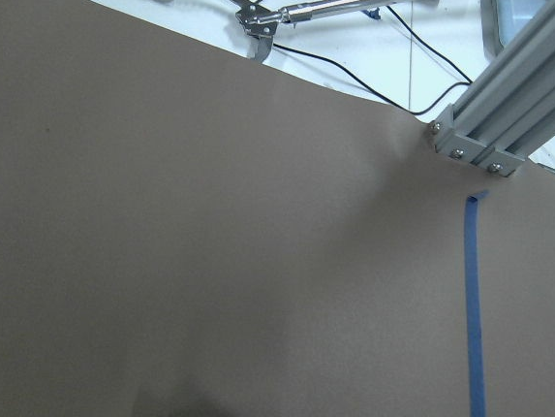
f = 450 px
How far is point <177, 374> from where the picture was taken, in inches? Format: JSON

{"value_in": 8.5}

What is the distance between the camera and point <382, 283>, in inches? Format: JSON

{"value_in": 10.8}

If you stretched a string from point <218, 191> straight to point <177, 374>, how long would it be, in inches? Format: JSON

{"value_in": 4.2}

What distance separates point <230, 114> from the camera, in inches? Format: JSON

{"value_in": 12.0}

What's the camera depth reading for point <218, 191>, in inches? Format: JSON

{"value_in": 10.7}

